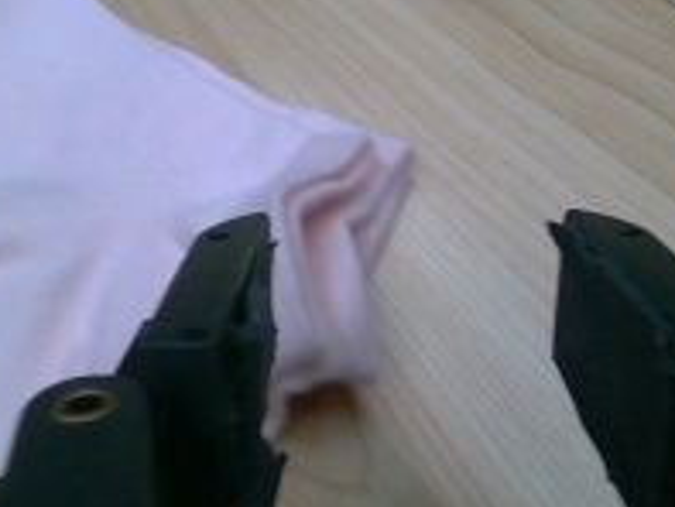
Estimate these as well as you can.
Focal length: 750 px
Query: I'd like to know the distance between the spot at pixel [471, 125] and the cuff at [327, 200]. (in mm) No need to be exact.
Result: 45 mm
Query: depth from camera for the spot at pixel [443, 460]
(in mm) No need to be exact.
Result: 142 mm
Query: In this image, which is closer: the spot at pixel [447, 200] or the spot at pixel [337, 381]?
Result: the spot at pixel [337, 381]
Query: Camera distance of the cuff at [327, 200] (mm)? No need to be exact.
Result: 169 mm
Query: checking depth order, the spot at pixel [471, 125] or the spot at pixel [286, 436] nearer the camera?
Result: the spot at pixel [286, 436]
Query: Taking depth into account, what's the distance between the spot at pixel [279, 131] and the spot at pixel [447, 200] (mm)? No need to be exact.
Result: 43 mm
Query: distance from camera to the spot at pixel [327, 90] (mm)? No need to be exact.
Result: 194 mm
